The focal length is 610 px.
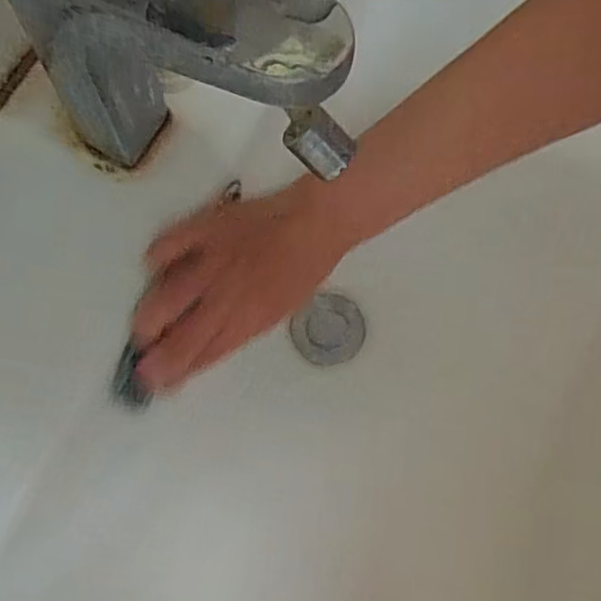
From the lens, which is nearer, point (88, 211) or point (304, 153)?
point (304, 153)

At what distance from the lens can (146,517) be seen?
0.39 meters

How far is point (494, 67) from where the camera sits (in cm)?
31.7

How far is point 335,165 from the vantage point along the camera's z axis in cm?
27.5

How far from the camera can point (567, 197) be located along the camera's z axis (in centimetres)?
50.0

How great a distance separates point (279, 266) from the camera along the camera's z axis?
0.33 meters

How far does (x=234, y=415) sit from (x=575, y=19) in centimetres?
32.7

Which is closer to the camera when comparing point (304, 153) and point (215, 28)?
point (215, 28)

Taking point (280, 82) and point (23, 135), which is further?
point (23, 135)

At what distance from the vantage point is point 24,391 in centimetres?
37.0

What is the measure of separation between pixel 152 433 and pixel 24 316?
11.9 cm

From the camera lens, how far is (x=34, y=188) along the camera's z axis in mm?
360

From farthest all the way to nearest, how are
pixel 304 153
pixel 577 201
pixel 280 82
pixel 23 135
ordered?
1. pixel 577 201
2. pixel 23 135
3. pixel 304 153
4. pixel 280 82

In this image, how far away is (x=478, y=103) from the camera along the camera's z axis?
0.33 meters

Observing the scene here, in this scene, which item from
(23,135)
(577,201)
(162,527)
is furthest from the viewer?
(577,201)

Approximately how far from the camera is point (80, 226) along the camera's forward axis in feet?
1.23

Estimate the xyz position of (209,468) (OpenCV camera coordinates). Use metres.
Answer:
(-0.065, 0.121, 0.434)

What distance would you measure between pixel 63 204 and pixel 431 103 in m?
0.22

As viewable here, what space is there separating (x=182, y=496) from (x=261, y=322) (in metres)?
0.16

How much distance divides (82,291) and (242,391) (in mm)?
146

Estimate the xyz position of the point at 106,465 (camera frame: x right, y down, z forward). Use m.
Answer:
(-0.128, 0.109, 0.398)

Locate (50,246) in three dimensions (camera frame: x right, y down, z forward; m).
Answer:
(-0.153, -0.033, 0.372)
